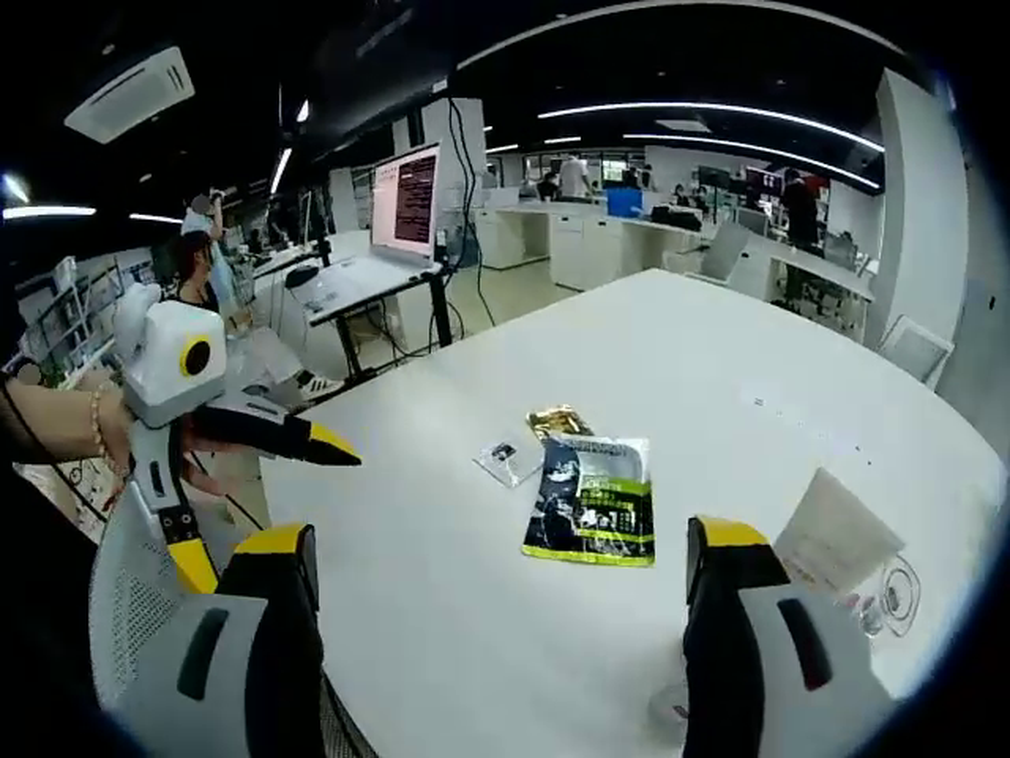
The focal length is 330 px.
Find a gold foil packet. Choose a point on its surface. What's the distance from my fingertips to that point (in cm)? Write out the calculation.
Where the fingertips would meet: at (528, 516), depth ≈ 12.8 cm
Gold foil packet: at (553, 419), depth ≈ 41.7 cm
Ahead = object depth - fingertip depth = 41.7 - 12.8 = 28.9 cm
Right of the fingertips ≈ 5.5 cm
Down from the fingertips ≈ -0.6 cm
Total distance = √(ahead² + right² + down²) = √(28.9² + 5.5² + (-0.6)²) = 29.4 cm
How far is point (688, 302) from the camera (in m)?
0.736
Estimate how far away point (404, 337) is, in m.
2.133
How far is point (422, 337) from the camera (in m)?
2.244
